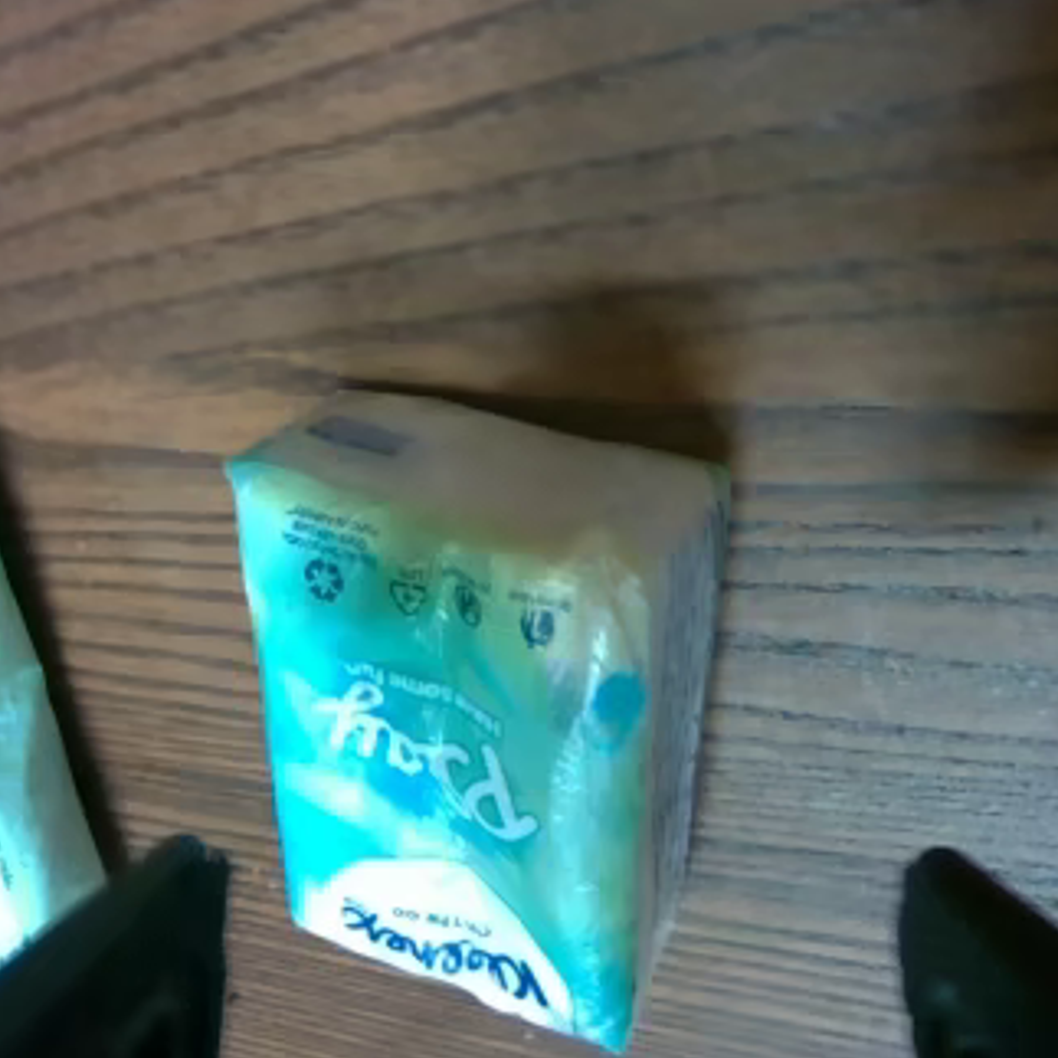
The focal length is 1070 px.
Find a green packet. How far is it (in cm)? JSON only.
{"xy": [479, 551], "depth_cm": 10.3}
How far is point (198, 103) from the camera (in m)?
0.124
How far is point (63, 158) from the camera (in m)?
0.134
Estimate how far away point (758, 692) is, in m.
0.135
